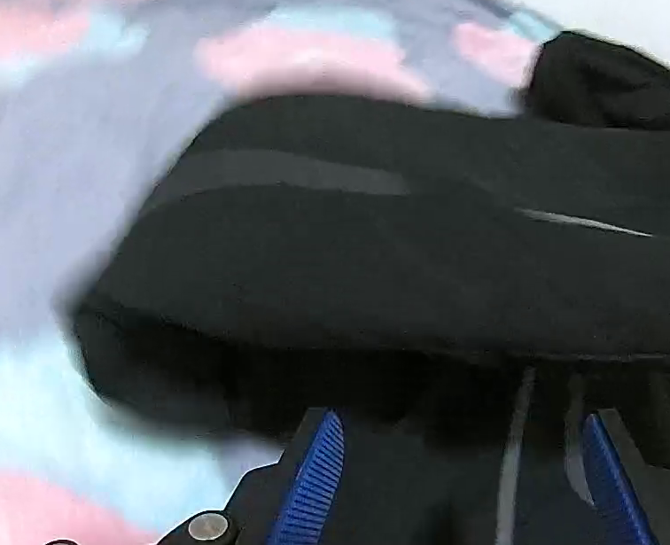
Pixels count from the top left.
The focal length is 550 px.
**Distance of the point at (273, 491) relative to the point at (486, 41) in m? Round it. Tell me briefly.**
~0.71 m

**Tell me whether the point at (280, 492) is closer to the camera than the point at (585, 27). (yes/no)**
Yes.

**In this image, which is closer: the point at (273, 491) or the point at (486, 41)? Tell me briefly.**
The point at (273, 491), it seems.

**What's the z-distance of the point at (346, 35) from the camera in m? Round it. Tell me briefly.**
0.59 m.

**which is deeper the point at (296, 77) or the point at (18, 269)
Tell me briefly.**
The point at (296, 77).

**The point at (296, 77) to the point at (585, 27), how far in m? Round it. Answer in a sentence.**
My estimate is 0.54 m.

